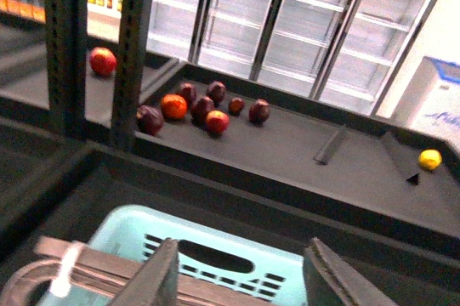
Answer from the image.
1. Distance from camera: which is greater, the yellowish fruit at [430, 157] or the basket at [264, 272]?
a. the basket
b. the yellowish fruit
b.
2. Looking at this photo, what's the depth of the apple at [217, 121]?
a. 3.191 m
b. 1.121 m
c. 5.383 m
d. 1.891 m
b.
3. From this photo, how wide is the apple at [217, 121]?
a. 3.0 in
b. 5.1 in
a.
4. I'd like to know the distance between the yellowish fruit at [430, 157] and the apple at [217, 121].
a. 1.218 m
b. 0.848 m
b.
